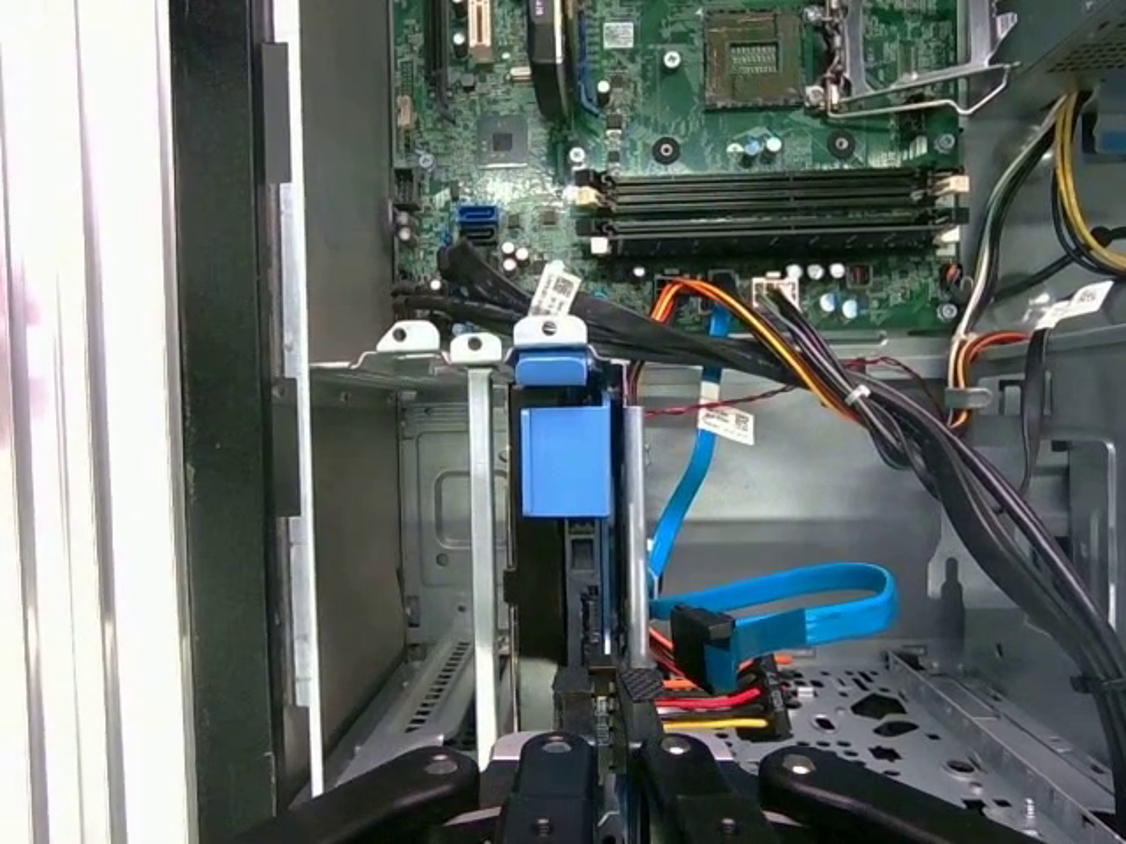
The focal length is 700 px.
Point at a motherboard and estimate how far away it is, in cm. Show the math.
Location: (636, 141)
Opposite edges: (394, 166), (959, 166)
Size in pixels = 959 - 394 = 565 px
Actual size ≈ 24.4 cm
Depth = focal length × actual size / size in pixels = 700 × 24.4 / 565 = 30.2 cm
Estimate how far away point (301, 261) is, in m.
0.160
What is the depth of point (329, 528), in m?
0.227
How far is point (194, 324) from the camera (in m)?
0.154
